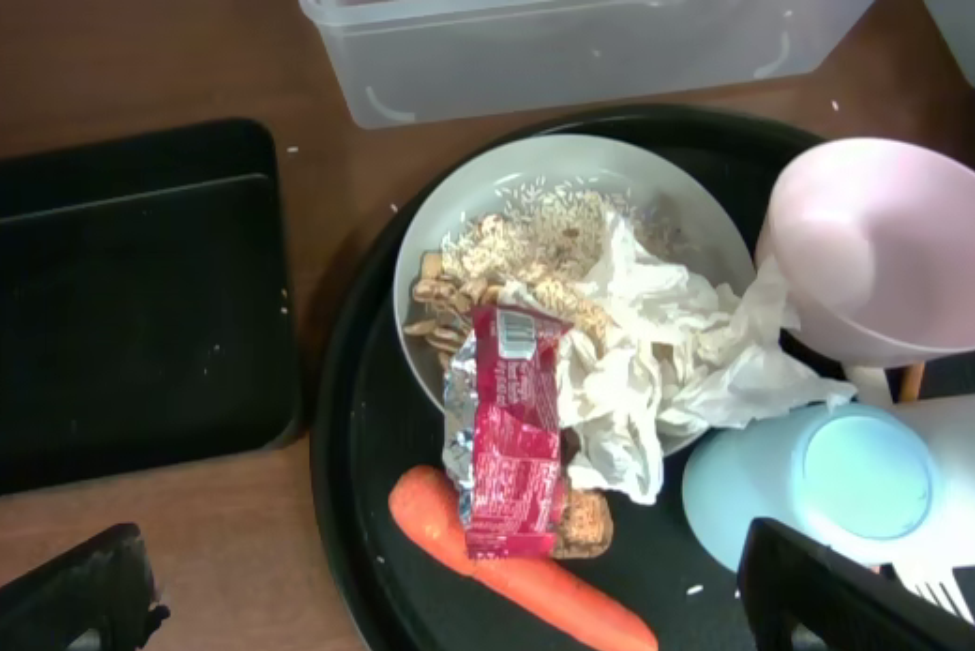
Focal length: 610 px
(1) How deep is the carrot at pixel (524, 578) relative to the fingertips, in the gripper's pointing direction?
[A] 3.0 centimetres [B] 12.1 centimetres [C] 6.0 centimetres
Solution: B
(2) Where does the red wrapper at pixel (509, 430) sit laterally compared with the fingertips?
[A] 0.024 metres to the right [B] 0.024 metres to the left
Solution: A
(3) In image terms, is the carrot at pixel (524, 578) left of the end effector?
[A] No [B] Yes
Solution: A
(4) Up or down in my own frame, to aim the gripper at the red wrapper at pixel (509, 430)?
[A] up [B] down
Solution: B
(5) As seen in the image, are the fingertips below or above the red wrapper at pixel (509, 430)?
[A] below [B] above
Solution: A
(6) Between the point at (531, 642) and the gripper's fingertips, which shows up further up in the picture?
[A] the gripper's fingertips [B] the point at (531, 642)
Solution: A
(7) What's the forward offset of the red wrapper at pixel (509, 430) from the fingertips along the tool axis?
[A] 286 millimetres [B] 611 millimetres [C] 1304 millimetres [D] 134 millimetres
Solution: D
